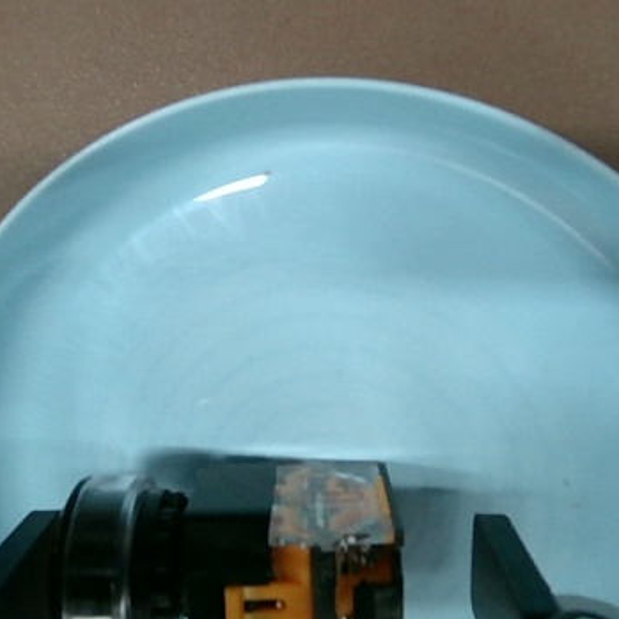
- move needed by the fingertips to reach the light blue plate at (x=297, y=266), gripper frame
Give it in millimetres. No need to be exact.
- Right by 7 millimeters, up by 69 millimeters, back by 9 millimeters
